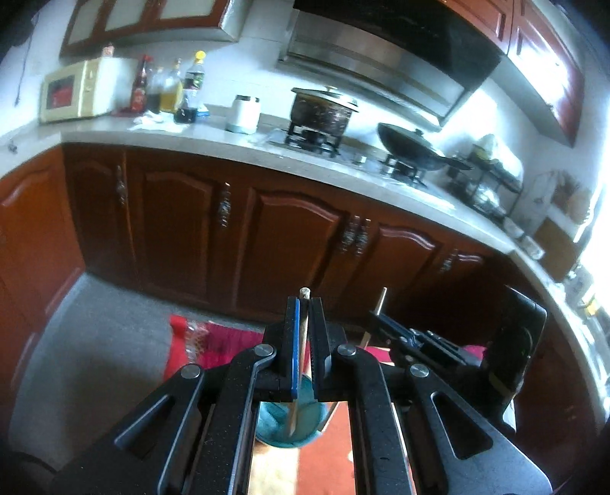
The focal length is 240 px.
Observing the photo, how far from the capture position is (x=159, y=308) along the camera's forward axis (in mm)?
947

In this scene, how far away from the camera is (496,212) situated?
3.396 feet

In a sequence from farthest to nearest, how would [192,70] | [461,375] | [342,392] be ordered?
[192,70], [461,375], [342,392]

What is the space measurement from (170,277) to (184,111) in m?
0.655

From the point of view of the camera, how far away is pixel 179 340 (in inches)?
15.73

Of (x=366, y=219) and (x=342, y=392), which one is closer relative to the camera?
(x=342, y=392)

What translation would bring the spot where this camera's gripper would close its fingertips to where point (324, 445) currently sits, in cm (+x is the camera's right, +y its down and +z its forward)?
(4.1, 31.9, 18.3)

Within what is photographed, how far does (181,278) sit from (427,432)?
97.8 cm

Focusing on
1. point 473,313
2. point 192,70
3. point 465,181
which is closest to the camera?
point 192,70

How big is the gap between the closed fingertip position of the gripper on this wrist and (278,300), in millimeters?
821

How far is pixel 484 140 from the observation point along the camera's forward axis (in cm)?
89.9

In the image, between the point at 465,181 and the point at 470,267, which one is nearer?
the point at 470,267

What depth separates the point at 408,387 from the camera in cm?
6.1

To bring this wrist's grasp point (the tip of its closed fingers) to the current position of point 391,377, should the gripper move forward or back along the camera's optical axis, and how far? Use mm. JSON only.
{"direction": "back", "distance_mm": 63}

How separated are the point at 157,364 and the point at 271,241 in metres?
0.698

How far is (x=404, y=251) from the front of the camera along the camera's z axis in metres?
0.787

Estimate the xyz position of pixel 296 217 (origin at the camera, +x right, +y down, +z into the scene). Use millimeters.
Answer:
(-14, -96, 712)

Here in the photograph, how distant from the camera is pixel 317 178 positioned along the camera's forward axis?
0.616 meters

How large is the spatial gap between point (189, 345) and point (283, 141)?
25.44 inches

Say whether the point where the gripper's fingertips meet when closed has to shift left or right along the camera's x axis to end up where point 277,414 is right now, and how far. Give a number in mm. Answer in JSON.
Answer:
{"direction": "left", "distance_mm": 35}

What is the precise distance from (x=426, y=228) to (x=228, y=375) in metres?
0.812

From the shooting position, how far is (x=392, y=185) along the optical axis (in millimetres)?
670

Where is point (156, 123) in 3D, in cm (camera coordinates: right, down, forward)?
(-48.9, -42.6, 59.7)

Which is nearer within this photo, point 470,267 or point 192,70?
point 192,70

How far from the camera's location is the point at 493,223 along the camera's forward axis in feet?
3.202

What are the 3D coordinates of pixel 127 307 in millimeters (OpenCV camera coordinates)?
(-834, 280, 875)

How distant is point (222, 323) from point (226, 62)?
1.256 m
